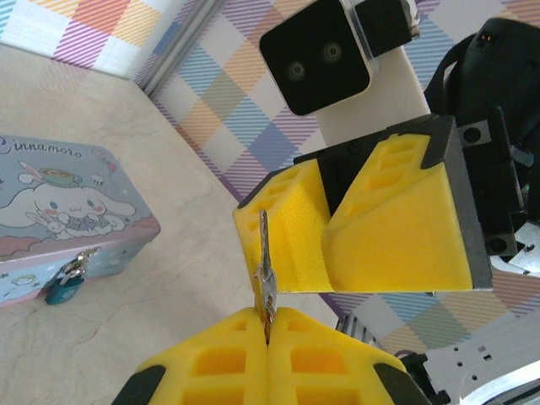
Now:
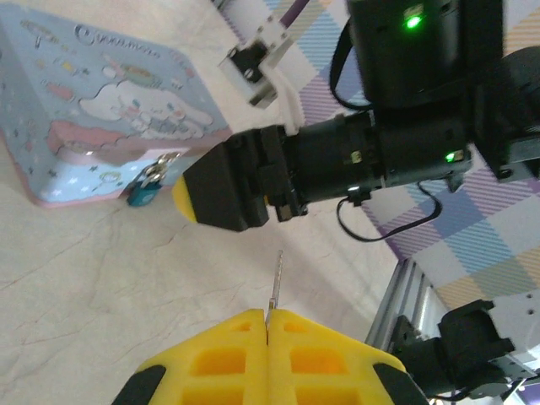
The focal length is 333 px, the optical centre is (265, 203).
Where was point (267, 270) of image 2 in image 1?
hidden
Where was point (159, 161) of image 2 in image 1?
[79, 258]
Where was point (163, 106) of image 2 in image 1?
[82, 204]
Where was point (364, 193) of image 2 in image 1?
moved
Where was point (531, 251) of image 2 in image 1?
[451, 294]
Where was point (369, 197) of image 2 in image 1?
moved
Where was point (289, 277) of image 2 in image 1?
hidden
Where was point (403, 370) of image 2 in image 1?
on the gripper
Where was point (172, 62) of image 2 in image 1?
[94, 159]
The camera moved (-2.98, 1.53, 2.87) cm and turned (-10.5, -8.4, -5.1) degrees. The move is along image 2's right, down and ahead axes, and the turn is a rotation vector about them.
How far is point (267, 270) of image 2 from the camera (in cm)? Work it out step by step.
Match in image 1: hidden, so can't triangulate
Depth by eye ~ 38.0 cm
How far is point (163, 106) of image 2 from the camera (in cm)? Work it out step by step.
Match in image 1: (82, 204)
Lens distortion: small
Without the rotation = (82, 204) rotated by (10.5, 8.4, 5.1) degrees = (142, 131)
Disparity in y = 131 - 106 = 25 px
Pixels from centre = 131 - 203 = -72 px
Depth = (focal length * move down - pixels from centre * move ahead) / disparity = (333 * 1.53 - (-72) * 2.87) / 25 = (509.49 - (-206.64)) / 25 = 716.13 / 25 = 28.6 cm
